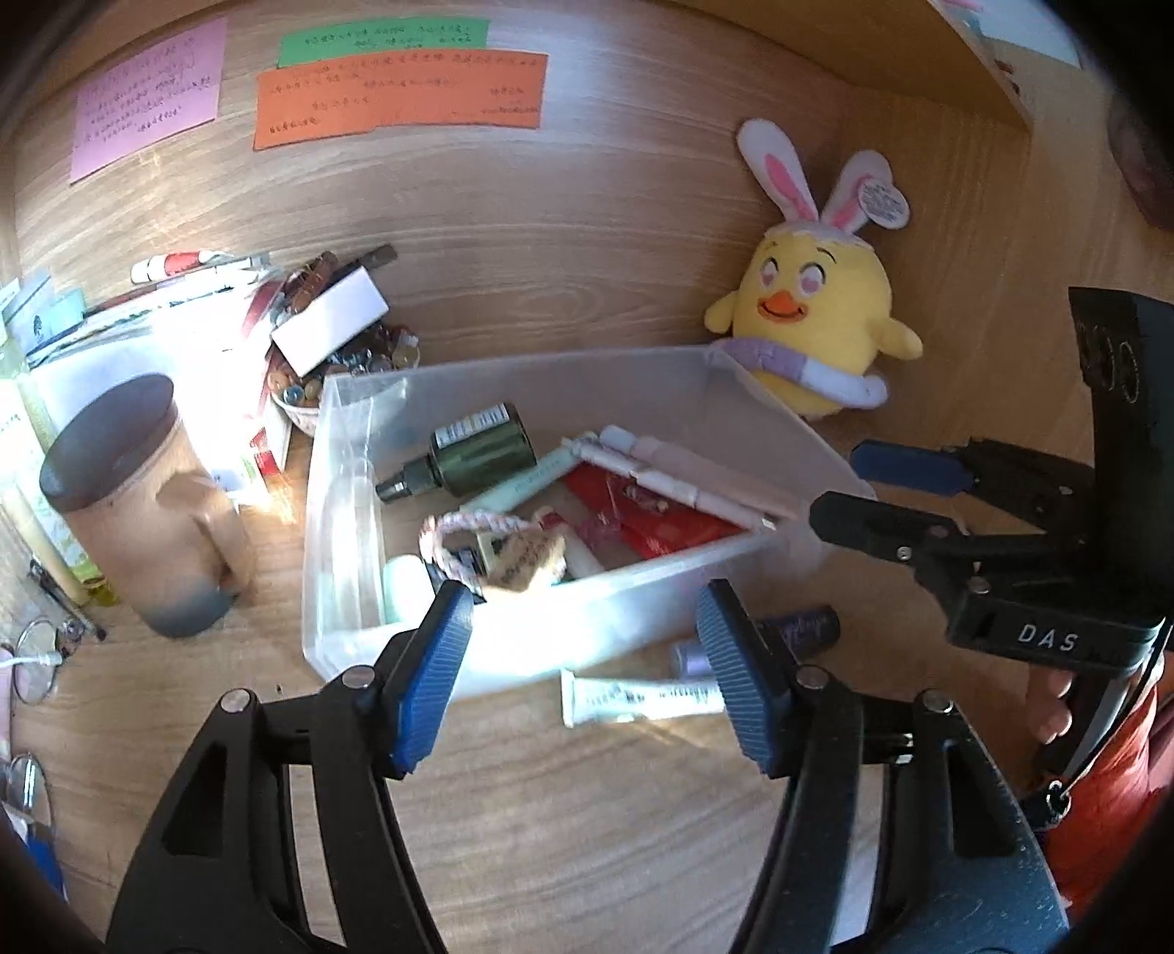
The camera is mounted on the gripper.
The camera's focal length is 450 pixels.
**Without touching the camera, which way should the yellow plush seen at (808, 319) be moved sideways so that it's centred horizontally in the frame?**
Left

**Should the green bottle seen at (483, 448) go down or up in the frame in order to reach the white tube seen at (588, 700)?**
Down

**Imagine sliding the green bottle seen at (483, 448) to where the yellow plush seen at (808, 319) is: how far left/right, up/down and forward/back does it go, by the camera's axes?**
Right 23.1 cm, up 11.0 cm, forward 7.7 cm

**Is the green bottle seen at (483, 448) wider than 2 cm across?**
Yes

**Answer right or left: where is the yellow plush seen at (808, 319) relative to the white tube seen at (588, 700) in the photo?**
Right

